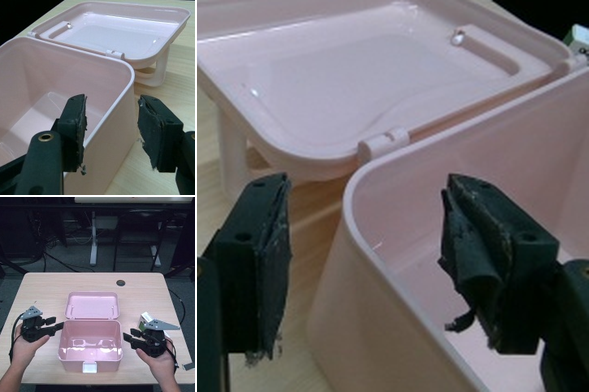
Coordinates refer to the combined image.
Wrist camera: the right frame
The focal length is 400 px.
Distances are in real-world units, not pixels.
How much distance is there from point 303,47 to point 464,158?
0.421ft

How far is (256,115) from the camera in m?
0.160

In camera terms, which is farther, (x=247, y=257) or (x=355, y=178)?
(x=355, y=178)

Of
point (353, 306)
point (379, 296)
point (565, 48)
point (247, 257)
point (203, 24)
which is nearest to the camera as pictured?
point (247, 257)

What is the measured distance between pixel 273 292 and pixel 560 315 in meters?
0.055

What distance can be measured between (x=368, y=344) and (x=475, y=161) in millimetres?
111

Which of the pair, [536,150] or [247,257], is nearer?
[247,257]

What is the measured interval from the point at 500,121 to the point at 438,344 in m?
0.124

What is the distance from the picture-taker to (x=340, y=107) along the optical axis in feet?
0.699

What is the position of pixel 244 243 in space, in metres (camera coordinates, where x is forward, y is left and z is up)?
(0.073, 0.028, -0.009)

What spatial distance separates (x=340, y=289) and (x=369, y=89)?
0.412 feet

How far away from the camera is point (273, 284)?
84mm

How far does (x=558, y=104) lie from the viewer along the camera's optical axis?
0.803 ft

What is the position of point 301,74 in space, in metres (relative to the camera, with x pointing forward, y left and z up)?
(0.227, 0.053, 0.071)

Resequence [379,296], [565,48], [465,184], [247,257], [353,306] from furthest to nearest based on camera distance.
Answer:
1. [565,48]
2. [353,306]
3. [379,296]
4. [465,184]
5. [247,257]

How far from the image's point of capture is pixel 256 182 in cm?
10.2

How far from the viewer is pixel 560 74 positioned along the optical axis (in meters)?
0.241

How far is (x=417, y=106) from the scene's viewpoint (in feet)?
0.688

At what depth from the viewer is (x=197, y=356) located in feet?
0.170

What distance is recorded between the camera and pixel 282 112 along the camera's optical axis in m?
0.197

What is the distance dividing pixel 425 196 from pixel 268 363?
0.402 feet

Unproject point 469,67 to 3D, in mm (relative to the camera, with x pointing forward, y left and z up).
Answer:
(281, -51, 87)

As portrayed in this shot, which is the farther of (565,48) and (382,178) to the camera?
(565,48)
